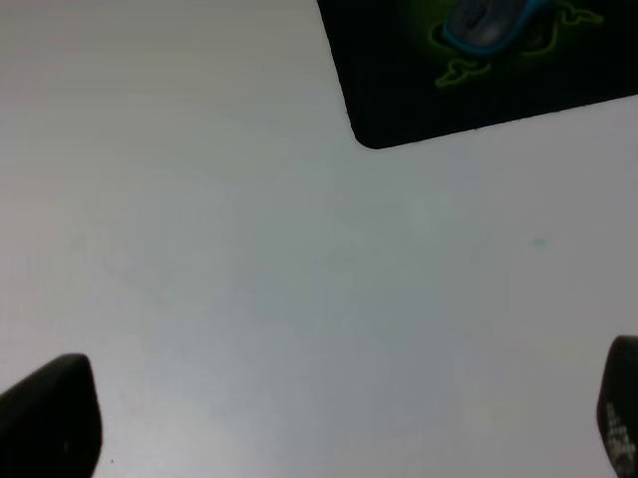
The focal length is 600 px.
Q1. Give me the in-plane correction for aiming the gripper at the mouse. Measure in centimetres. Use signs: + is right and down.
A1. [12.1, -4.4]

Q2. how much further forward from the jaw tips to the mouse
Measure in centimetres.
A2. 40.2

